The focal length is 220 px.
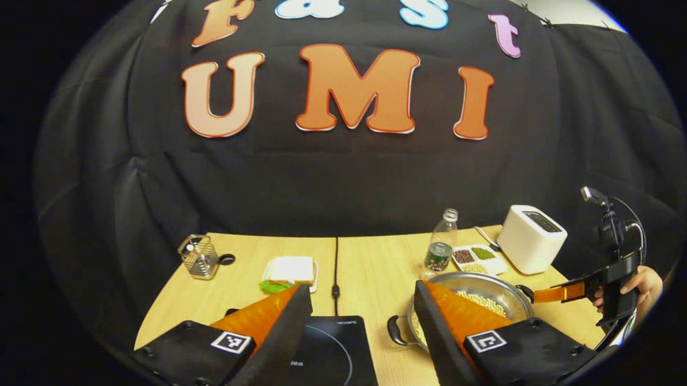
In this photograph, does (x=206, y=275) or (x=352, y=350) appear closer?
(x=352, y=350)

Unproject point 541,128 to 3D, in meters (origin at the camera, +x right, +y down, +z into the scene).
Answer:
(0.759, -0.279, 0.550)

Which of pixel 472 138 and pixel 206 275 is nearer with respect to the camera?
pixel 206 275

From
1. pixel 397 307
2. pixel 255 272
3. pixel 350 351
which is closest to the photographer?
pixel 350 351

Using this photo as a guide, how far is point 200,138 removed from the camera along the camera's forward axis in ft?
1.920

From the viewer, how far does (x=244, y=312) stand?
0.325 feet

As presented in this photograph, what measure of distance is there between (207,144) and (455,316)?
755 millimetres

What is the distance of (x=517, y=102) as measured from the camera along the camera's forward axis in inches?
20.39

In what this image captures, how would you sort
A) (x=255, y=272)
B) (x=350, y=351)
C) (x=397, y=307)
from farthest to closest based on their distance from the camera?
1. (x=255, y=272)
2. (x=397, y=307)
3. (x=350, y=351)

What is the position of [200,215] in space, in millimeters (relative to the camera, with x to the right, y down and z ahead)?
(-554, 104, 722)

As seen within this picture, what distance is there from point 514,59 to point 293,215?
1.001 meters

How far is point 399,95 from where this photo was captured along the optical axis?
53.8cm

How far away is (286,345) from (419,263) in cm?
54.1

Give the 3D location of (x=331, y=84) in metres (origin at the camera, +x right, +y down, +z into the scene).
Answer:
(-0.038, -0.329, 0.527)

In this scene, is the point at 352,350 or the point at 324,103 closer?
the point at 352,350

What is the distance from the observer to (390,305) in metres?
0.399

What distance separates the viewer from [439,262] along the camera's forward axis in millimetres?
446

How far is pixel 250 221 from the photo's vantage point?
28.67 inches

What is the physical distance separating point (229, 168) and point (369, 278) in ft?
1.811

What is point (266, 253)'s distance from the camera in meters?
0.593

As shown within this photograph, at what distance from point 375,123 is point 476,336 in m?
0.593

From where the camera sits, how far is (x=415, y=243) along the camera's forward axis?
64.8 cm

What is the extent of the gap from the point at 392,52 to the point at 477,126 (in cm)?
36.7
